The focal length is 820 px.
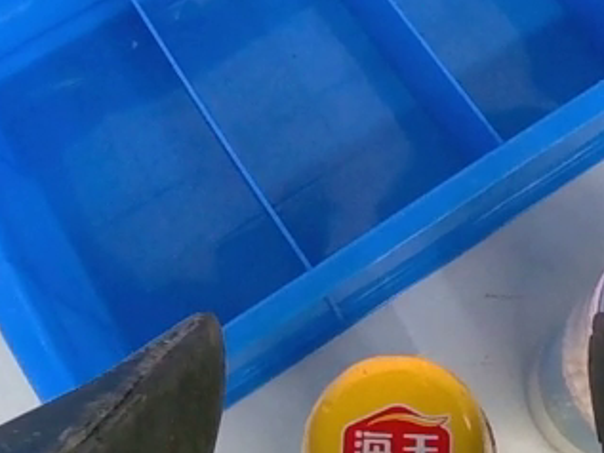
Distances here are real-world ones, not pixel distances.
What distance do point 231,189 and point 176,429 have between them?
0.248 metres

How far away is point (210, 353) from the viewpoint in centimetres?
14.0

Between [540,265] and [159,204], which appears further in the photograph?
[159,204]

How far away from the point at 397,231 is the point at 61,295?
12.9 cm

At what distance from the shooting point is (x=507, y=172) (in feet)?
0.862

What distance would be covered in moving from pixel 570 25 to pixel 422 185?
0.104 meters

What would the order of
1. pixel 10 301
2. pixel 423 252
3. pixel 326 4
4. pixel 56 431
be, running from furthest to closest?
1. pixel 326 4
2. pixel 423 252
3. pixel 10 301
4. pixel 56 431

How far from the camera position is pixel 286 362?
0.330 m

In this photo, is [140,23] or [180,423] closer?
[180,423]

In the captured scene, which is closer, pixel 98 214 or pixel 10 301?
pixel 10 301

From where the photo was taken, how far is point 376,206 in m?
0.352

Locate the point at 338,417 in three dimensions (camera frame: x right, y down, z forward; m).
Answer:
(0.007, 0.034, 0.146)

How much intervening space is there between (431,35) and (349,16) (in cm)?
3.9

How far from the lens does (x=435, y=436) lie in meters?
0.142

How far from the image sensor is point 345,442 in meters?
0.144

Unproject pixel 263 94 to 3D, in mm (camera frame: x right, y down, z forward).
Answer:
(-16, -59, 375)

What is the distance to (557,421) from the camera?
268 millimetres

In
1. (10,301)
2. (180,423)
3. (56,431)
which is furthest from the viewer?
(10,301)

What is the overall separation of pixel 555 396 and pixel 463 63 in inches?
6.67

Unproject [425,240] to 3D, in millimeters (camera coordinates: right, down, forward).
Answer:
(49, 6, 314)

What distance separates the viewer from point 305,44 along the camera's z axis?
0.379m

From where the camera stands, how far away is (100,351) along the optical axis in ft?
1.038

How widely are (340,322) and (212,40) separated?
148mm
